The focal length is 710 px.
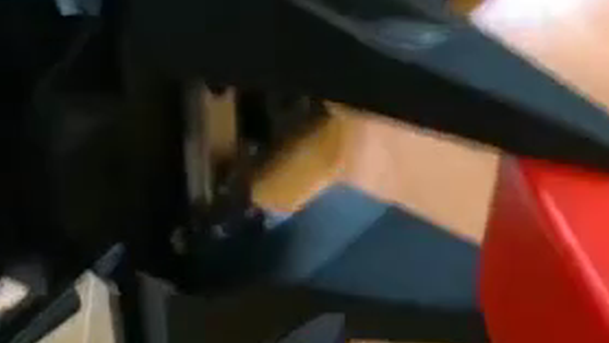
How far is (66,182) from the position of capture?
13.8cm

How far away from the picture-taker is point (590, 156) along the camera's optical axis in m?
0.109

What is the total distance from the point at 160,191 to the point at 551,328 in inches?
3.34

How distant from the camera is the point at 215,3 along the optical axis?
0.124 metres

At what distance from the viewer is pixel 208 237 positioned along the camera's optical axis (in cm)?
15.4

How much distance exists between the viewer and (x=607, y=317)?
0.078 metres

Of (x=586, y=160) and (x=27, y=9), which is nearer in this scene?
(x=586, y=160)

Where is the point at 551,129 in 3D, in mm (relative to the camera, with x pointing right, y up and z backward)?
(40, 7, -110)

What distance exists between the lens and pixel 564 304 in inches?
3.51

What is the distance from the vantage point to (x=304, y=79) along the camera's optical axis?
12.2cm

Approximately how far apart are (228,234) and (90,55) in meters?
0.045

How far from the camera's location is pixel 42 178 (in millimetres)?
135

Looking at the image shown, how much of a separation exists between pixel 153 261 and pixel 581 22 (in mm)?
386

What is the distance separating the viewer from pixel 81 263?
145 millimetres

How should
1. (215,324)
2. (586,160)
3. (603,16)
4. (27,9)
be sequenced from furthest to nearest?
(603,16) → (215,324) → (27,9) → (586,160)

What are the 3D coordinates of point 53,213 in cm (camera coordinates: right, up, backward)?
(-4.5, -0.8, -13.7)

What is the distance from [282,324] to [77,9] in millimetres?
71

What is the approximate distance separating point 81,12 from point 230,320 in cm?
6.6

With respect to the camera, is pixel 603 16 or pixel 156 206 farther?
pixel 603 16

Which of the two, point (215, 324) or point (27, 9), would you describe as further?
point (215, 324)

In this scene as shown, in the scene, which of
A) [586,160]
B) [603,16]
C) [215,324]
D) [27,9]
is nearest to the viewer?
[586,160]

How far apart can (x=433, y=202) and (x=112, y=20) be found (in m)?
0.339

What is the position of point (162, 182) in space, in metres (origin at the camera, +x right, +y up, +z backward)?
(-0.028, -0.003, -0.148)
